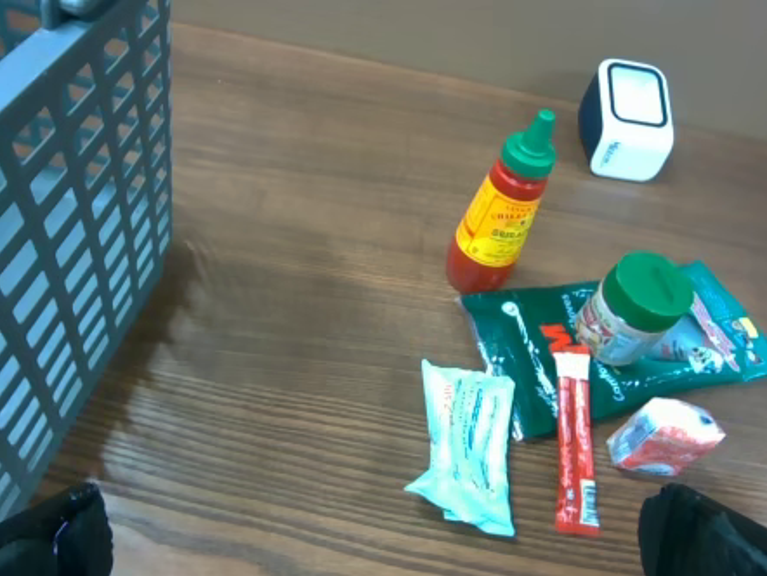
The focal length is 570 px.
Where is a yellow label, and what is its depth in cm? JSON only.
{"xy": [491, 233], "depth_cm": 46.8}
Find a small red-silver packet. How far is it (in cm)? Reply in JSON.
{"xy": [668, 434], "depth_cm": 39.8}
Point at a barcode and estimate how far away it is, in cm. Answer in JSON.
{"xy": [587, 484], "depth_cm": 42.4}
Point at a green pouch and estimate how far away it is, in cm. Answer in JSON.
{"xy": [715, 353], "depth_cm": 51.9}
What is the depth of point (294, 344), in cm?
46.6
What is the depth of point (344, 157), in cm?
61.6
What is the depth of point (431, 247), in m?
0.56
